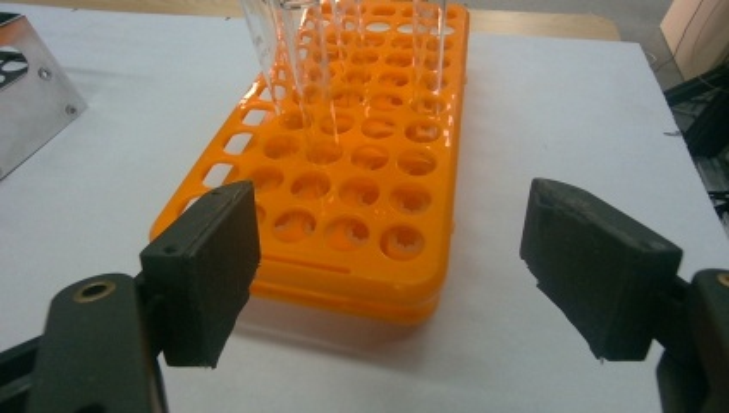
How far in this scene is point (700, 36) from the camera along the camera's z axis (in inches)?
48.34

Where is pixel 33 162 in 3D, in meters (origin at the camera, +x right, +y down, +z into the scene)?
(-0.234, -0.031, 0.263)

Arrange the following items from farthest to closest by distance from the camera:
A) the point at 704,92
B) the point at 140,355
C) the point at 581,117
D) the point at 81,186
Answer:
the point at 704,92, the point at 581,117, the point at 81,186, the point at 140,355

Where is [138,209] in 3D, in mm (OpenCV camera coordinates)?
(-139, 2, 229)

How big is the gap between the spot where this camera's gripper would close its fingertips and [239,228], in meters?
0.045

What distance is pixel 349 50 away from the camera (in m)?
0.244

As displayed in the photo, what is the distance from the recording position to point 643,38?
1.599 m

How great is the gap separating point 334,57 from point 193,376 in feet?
0.647

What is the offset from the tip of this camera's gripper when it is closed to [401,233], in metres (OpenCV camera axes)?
(0.006, 0.004, 0.040)

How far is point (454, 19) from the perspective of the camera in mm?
267

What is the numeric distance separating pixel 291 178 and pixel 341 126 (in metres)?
0.045

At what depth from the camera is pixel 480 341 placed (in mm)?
169

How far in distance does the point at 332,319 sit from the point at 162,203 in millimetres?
133

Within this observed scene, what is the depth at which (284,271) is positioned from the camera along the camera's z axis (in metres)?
0.145

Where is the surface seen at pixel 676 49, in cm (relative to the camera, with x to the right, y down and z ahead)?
(121.3, -61.0, 144.2)

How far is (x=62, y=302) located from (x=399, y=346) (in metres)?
0.135

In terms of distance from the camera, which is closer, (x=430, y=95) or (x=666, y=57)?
(x=430, y=95)

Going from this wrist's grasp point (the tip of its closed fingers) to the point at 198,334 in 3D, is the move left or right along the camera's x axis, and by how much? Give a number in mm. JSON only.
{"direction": "left", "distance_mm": 40}

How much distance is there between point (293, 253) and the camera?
145mm

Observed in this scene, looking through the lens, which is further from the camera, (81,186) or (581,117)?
(581,117)

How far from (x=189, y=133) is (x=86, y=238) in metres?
0.099

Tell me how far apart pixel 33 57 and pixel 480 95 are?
12.74 inches

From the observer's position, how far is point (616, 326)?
7.3 centimetres

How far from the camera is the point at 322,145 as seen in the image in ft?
0.608

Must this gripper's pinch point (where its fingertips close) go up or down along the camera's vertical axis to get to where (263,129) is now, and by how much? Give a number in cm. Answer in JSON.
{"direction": "up", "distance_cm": 4.6}

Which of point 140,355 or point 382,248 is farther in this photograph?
point 382,248

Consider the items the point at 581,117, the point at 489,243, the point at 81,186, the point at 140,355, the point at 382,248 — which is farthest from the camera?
the point at 581,117
